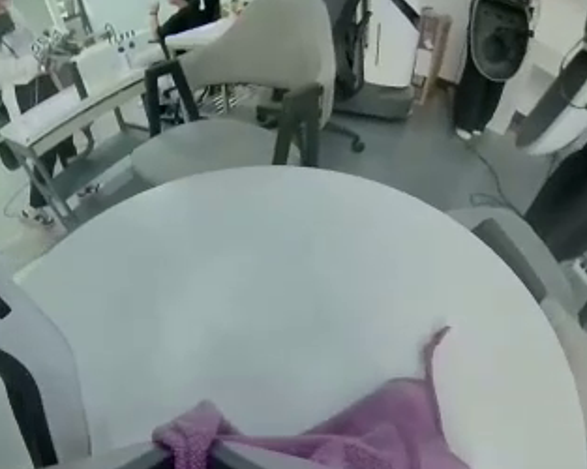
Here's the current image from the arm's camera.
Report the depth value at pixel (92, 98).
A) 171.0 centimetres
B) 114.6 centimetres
B
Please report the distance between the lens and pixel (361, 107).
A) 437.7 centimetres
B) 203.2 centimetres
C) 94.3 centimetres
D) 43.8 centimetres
B
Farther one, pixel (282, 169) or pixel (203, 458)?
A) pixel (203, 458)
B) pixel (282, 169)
B
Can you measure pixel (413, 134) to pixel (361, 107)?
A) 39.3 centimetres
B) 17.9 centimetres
A
